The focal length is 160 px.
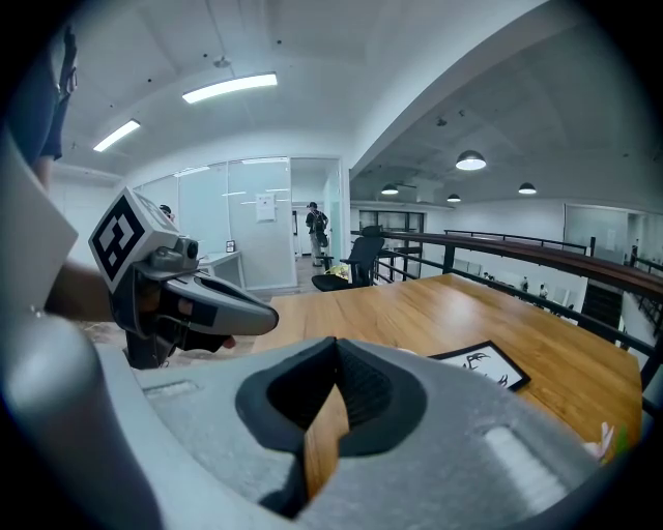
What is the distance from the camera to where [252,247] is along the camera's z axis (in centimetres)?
262.2

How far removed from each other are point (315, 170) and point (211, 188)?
212.1 centimetres

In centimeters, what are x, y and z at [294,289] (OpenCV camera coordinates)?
(-73.5, 50.7, 276.7)

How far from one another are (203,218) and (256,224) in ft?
3.46

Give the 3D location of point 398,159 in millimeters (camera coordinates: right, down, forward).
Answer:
(1989, -3211, 4255)

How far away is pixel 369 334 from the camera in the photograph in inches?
15.87

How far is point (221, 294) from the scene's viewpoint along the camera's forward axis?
121 mm

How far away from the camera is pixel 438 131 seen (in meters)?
2.53

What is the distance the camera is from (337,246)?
127.53 inches

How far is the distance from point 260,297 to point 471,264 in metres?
6.06

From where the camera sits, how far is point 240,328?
123mm

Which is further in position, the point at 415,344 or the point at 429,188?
the point at 429,188

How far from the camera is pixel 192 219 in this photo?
2279 mm

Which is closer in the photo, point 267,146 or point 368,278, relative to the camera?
point 368,278

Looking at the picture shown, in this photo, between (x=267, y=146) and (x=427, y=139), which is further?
(x=427, y=139)

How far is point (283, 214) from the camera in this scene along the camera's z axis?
2632 millimetres

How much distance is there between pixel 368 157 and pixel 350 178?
989 millimetres

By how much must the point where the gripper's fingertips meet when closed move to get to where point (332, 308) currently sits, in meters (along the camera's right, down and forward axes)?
(-0.005, 0.118, 0.443)

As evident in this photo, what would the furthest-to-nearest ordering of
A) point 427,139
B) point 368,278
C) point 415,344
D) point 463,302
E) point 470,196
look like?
1. point 470,196
2. point 427,139
3. point 368,278
4. point 463,302
5. point 415,344

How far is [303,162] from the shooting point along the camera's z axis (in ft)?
8.79

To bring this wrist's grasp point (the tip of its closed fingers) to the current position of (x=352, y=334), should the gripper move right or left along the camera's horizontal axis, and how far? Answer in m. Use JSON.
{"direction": "right", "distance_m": 0.055}

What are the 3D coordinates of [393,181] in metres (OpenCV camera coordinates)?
(1.999, -2.763, 4.906)

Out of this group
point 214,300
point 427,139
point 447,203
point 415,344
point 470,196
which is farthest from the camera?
point 447,203

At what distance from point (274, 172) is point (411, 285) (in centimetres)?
281.5

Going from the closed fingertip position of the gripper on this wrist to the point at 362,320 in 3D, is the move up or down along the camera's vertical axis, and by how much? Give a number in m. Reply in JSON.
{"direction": "down", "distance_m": 0.133}

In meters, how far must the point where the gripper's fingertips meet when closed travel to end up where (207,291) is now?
0.11

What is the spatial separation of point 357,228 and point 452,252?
15.379 ft
